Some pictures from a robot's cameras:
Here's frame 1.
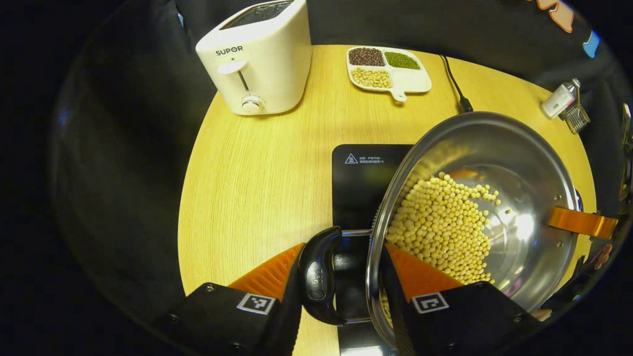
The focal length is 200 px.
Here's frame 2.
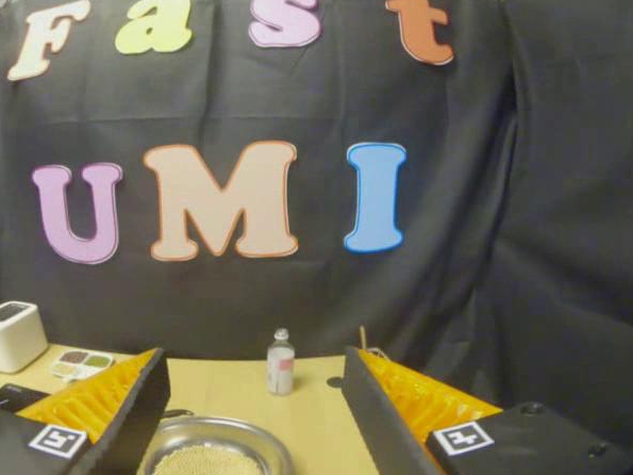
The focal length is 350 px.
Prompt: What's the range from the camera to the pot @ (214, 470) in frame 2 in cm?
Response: In camera coordinates, the pot @ (214, 470) in frame 2 has a depth of 38.9cm.

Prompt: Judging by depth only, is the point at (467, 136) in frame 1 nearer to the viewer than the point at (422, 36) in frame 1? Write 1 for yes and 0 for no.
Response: 1

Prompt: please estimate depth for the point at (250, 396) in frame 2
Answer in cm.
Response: Looking through the camera, the point at (250, 396) in frame 2 is about 62.7cm away.

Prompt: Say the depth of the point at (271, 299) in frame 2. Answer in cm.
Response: The point at (271, 299) in frame 2 is at a depth of 86.2cm.

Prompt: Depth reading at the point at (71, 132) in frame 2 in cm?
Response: From where the picture was taken, the point at (71, 132) in frame 2 is about 62.6cm away.

